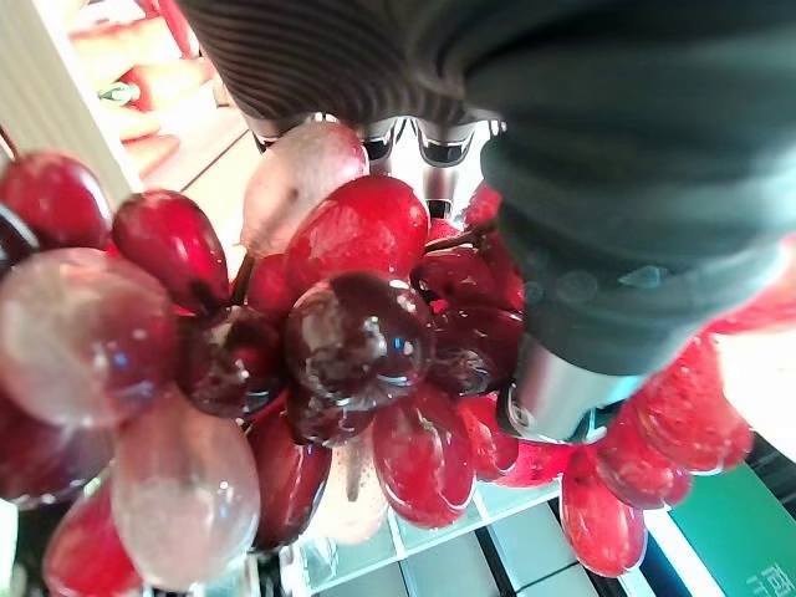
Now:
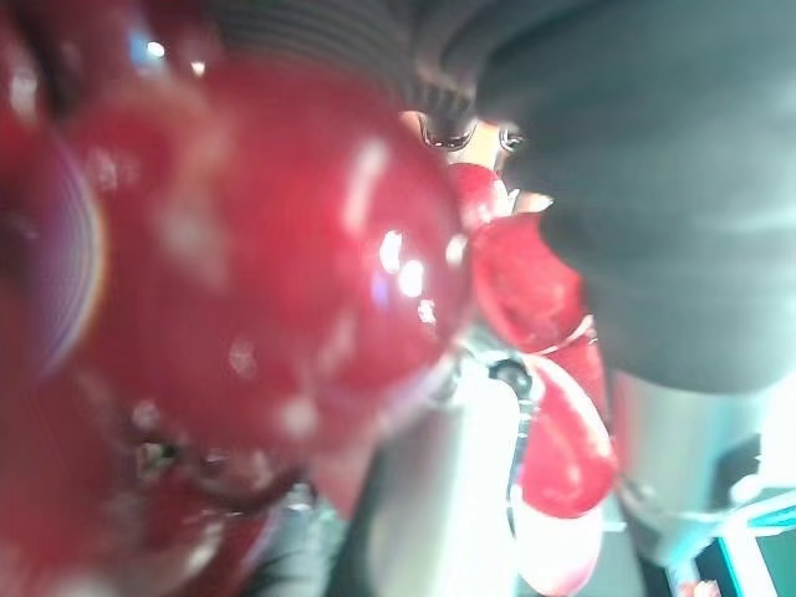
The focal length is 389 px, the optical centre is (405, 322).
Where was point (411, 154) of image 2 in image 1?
moved
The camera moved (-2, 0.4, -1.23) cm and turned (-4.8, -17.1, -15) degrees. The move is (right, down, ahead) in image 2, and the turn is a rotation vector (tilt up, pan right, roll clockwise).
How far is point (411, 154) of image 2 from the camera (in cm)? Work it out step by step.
Match in image 1: it moved, so can't triangulate
Estimated depth ≈ 7.1 cm
